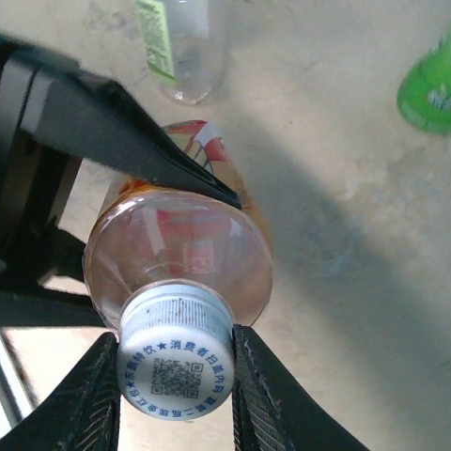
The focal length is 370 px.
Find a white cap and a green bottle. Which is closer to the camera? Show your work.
White cap: pixel (166, 349), depth ~ 7.9 cm
Green bottle: pixel (436, 91), depth ~ 28.4 cm
Depths: 7.9 < 28.4
Closer to the camera: white cap
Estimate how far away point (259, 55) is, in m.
0.368
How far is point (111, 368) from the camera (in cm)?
8.4
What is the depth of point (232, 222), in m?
0.124
